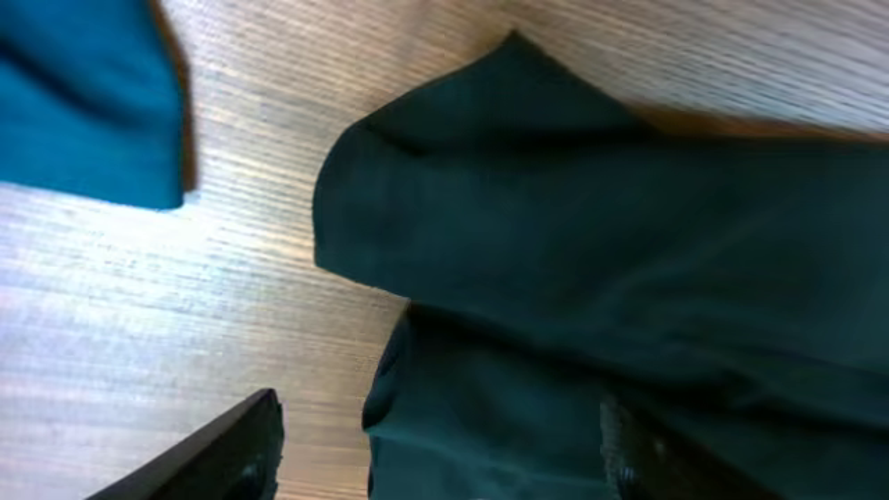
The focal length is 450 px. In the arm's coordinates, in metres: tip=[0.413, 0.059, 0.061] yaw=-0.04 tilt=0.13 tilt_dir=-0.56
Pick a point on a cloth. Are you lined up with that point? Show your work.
Cloth: pixel (636, 264)
Where the gripper would land: (421, 255)
Offset right in the image: about 0.076 m
Offset up in the image: about -0.007 m
Image right, in the arm's axes = (cos(yaw), sin(yaw)) = (cos(-0.04), sin(-0.04)) = (0.999, -0.040)
Image up, in the arm's axes = (-sin(yaw), cos(yaw)) = (0.040, 0.999)
Move = offset right * image right + offset up * image up = 0.076 * (0.999, -0.040) + (-0.007) * (0.040, 0.999) = (0.076, -0.010) m
New position = tip + move = (0.413, 0.059) + (0.076, -0.010) = (0.489, 0.049) m
Distance to move = sqrt(0.076^2 + (-0.010)^2) = 0.077 m
Lined up (within 0.02 m)? 0.077 >= 0.02, so no
